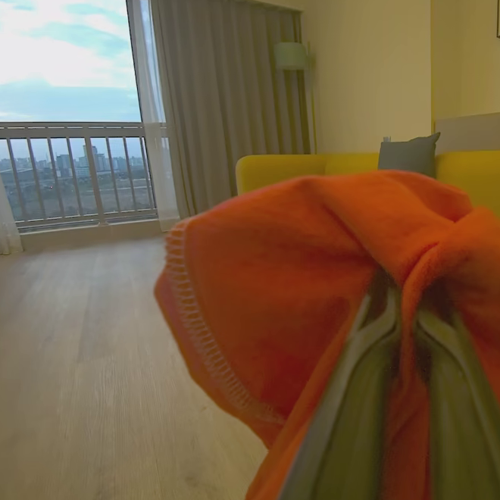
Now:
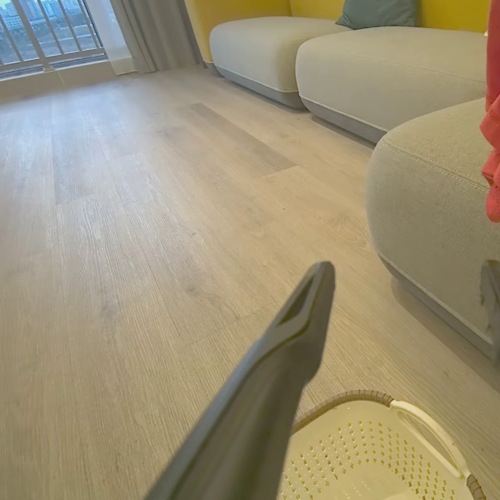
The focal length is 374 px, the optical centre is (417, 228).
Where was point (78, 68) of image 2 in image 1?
[129, 224]
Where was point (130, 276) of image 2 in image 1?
[132, 456]
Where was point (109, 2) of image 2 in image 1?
[172, 173]
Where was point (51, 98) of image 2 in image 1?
[98, 250]
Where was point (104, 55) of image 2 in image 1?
[155, 215]
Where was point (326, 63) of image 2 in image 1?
hidden
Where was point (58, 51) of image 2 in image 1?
[117, 208]
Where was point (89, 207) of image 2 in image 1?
[107, 368]
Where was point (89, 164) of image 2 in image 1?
[118, 320]
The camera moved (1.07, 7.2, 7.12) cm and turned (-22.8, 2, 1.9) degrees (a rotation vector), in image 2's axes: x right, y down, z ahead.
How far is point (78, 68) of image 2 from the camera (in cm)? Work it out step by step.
Same point in image 1: (129, 224)
Lens distortion: too large to triangulate
Depth ≈ 266.2 cm
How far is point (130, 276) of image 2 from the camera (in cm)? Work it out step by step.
Same point in image 1: (132, 456)
Lens distortion: too large to triangulate
Depth ≈ 87.0 cm
